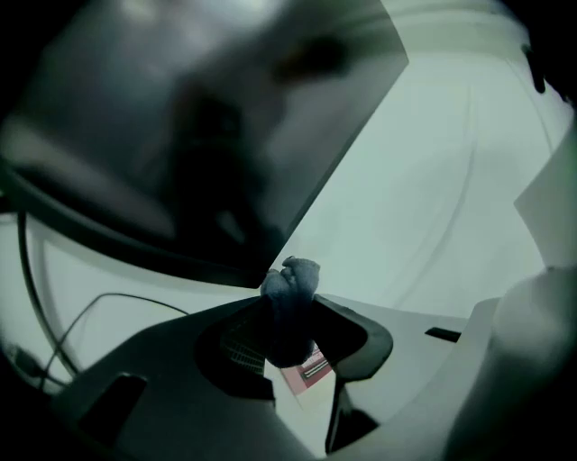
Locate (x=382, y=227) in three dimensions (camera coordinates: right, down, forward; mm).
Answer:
(247, -7, 322)

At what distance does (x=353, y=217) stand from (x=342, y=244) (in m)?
0.075

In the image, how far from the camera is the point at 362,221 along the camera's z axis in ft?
1.065

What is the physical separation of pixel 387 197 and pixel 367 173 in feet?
0.272

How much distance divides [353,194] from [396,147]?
21.3cm

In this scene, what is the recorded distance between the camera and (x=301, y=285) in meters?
0.097

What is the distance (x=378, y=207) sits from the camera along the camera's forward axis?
31.5 centimetres

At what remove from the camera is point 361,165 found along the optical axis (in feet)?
1.000

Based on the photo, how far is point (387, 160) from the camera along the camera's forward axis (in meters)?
0.306

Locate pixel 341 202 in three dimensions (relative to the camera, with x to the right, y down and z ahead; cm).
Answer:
(12.7, -6.9, 32.0)

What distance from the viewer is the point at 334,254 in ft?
1.100

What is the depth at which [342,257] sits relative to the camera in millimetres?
336

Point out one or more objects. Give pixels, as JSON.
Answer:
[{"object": "dark monitor", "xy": [179, 125]}, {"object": "cloth", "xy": [291, 296]}]

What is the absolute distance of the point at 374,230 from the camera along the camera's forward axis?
0.323 metres
